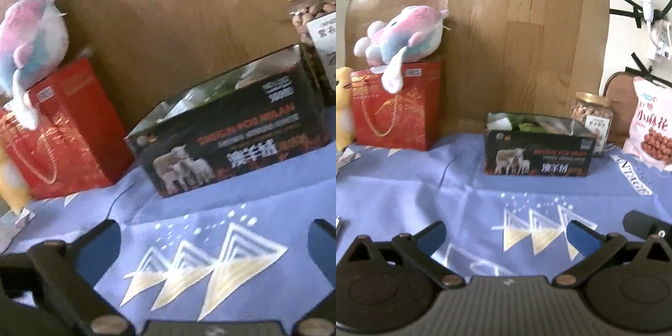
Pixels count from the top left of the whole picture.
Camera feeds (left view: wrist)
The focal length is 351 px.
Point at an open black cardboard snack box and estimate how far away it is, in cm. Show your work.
Position in the image: (229, 141)
Edges: (136, 157), (320, 91)
Apparent span = sqrt((320 - 136)^2 + (157 - 91)^2) = 195 px
Real span: about 20.3 cm
Distance = focal length * real span / apparent span = 351 * 20.3 / 195 = 36.5 cm
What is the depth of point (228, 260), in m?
0.243
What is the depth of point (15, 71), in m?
0.445
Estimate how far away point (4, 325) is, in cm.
5.0
